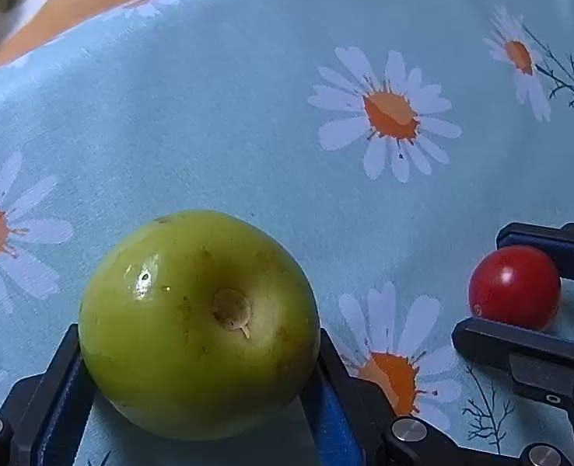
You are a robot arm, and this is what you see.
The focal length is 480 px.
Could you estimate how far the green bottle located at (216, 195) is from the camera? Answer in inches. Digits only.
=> No green bottle in view
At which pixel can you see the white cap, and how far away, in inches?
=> Not visible
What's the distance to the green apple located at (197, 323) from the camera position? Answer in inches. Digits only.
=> 3.3
